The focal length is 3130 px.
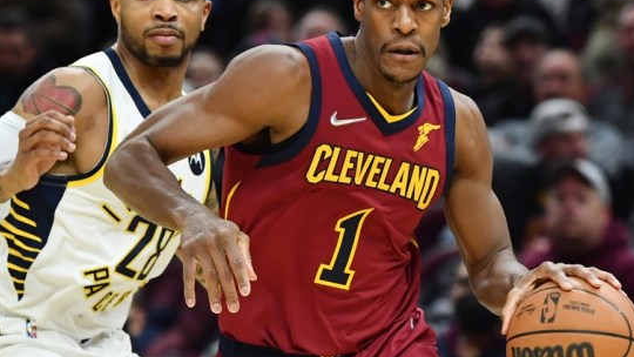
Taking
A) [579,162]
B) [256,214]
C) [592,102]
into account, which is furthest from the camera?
[592,102]

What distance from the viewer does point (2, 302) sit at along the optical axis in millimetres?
9904

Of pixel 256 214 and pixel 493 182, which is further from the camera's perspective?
pixel 493 182

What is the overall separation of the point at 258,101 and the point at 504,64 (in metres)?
12.2

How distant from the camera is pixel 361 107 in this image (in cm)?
924

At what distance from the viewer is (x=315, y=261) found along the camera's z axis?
9.24 m

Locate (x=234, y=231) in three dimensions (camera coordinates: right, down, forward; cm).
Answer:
(-21, 14, 792)

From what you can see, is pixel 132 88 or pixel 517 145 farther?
pixel 517 145

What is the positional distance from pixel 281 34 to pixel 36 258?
494 inches

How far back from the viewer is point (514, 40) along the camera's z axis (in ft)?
68.3

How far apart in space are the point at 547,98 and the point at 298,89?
11.1m

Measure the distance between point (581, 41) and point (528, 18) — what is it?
30.9 inches

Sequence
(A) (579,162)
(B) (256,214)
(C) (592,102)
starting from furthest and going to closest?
(C) (592,102) → (A) (579,162) → (B) (256,214)

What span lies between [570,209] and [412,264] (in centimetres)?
671

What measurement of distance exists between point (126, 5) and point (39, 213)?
0.93m

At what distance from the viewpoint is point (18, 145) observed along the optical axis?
9588 millimetres

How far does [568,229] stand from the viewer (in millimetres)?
16384

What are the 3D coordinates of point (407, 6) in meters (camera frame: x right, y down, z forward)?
(0.26, -0.50, 9.09)

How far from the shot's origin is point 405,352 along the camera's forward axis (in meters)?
9.37

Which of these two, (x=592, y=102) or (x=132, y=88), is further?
(x=592, y=102)

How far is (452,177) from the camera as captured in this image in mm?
9707

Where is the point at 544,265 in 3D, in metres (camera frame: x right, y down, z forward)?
(0.65, 0.25, 8.93)

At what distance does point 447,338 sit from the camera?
15851mm
